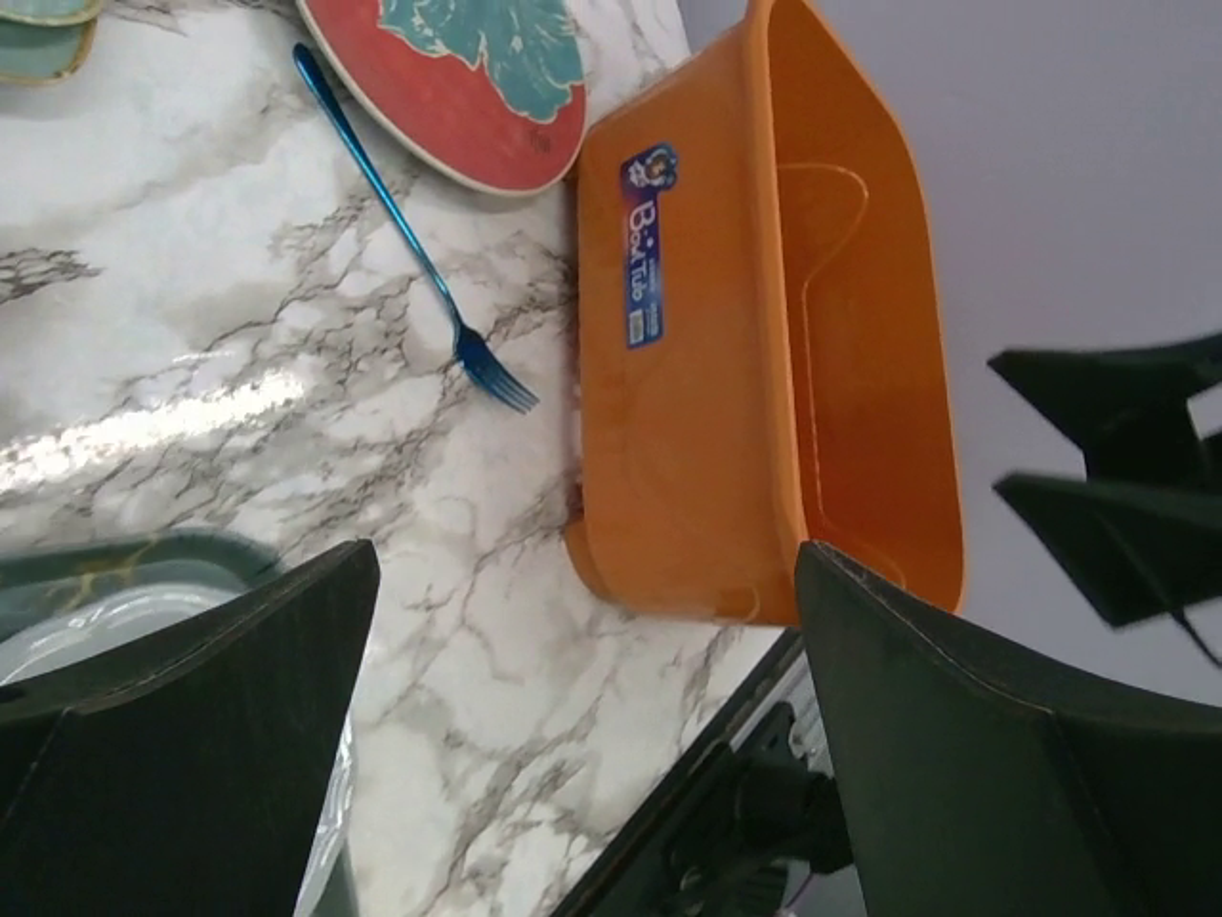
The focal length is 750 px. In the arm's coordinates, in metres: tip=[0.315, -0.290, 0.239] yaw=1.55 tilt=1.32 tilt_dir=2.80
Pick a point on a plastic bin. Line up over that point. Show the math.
Plastic bin: pixel (766, 411)
Spot straight below the gripper: (158, 622)
Error right in the picture ≈ 0.196 m
Error up in the picture ≈ 0.103 m
Picture right, in the arm's axes = (cos(yaw), sin(yaw)) = (cos(1.55), sin(1.55)) = (0.021, 1.000)
Picture up, in the arm's axes = (-sin(yaw), cos(yaw)) = (-1.000, 0.021)
Move = error right * picture right + error up * picture up = 0.196 * (0.021, 1.000) + 0.103 * (-1.000, 0.021) = (-0.099, 0.198) m
Target = tip + move = (0.315, -0.290) + (-0.099, 0.198) = (0.216, -0.092) m
Length of the move = sqrt((-0.099)^2 + 0.198^2) = 0.221 m
Lined up to begin with (within 0.02 m)? 0.221 >= 0.02, so no
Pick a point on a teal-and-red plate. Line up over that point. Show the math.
Teal-and-red plate: pixel (478, 81)
Spot straight below the gripper: (158, 622)
Error right in the picture ≈ 0.116 m
Error up in the picture ≈ 0.324 m
Picture right, in the arm's axes = (cos(yaw), sin(yaw)) = (cos(1.55), sin(1.55)) = (0.021, 1.000)
Picture up, in the arm's axes = (-sin(yaw), cos(yaw)) = (-1.000, 0.021)
Move = error right * picture right + error up * picture up = 0.116 * (0.021, 1.000) + 0.324 * (-1.000, 0.021) = (-0.322, 0.123) m
Target = tip + move = (0.315, -0.290) + (-0.322, 0.123) = (-0.007, -0.167) m
Length of the move = sqrt((-0.322)^2 + 0.123^2) = 0.345 m
Lined up to begin with (within 0.02 m)? 0.345 >= 0.02, so no
